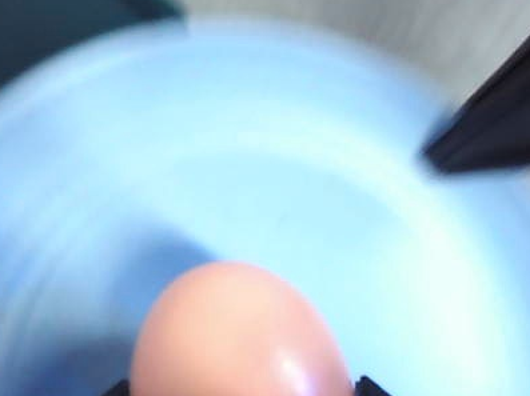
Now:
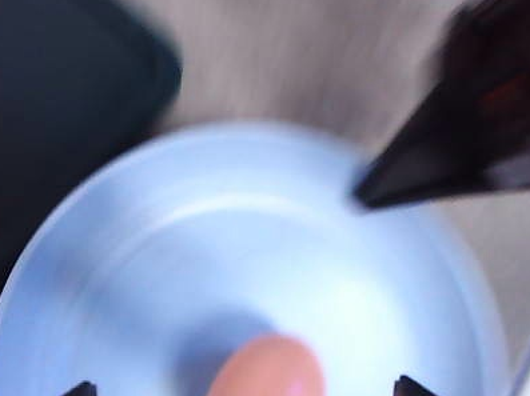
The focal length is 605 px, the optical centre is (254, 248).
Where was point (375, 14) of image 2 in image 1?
out of view
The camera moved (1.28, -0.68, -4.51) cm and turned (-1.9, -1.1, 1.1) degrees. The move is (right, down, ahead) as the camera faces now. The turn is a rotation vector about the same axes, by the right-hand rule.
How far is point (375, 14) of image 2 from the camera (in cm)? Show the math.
In image 1: out of view, so can't triangulate
Depth by eye ≈ 34.2 cm
